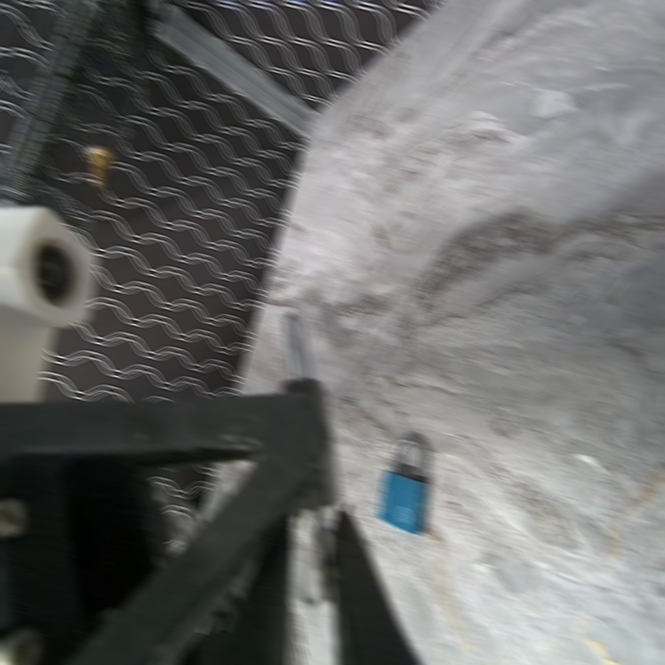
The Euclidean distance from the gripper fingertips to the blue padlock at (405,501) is 21 cm.
